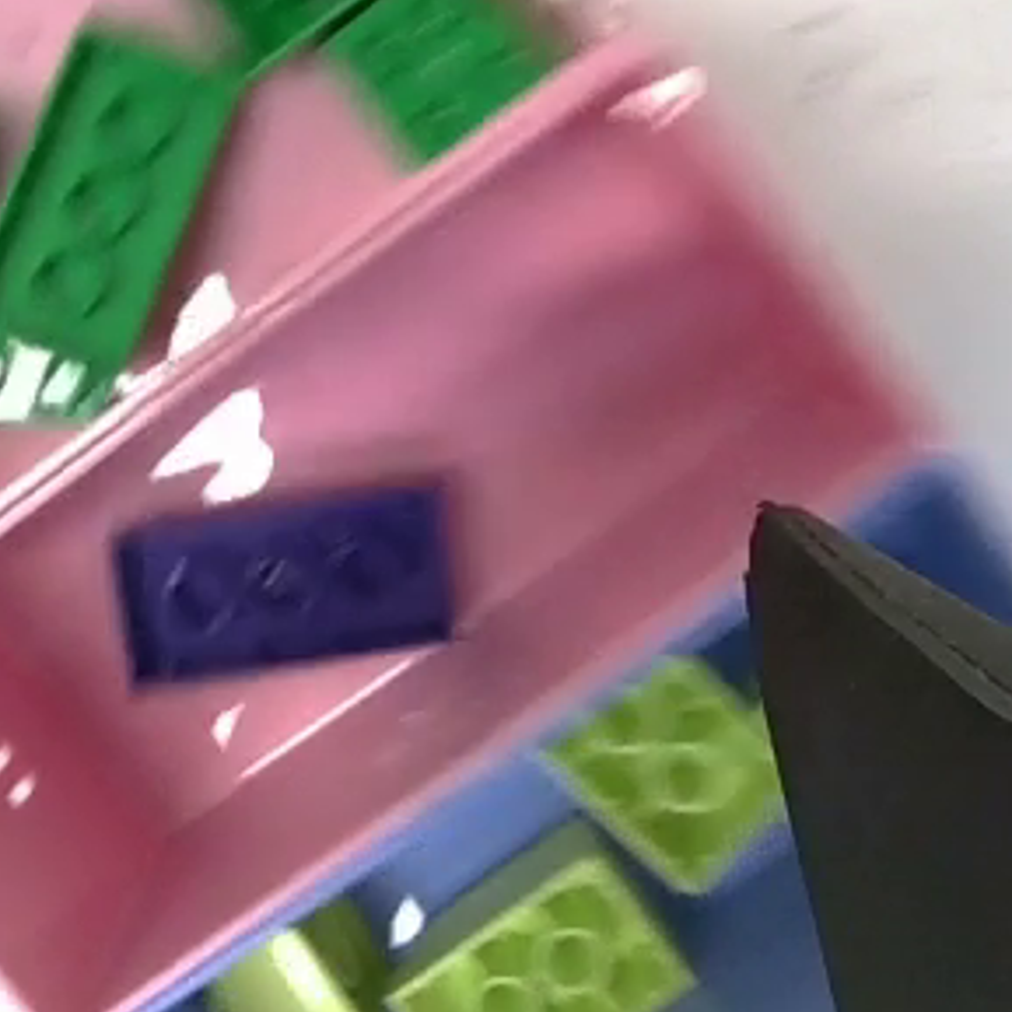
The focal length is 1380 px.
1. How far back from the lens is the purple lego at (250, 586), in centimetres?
26.3 centimetres.
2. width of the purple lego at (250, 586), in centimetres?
3.0 centimetres.
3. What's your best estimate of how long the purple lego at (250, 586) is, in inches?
2.5 inches.
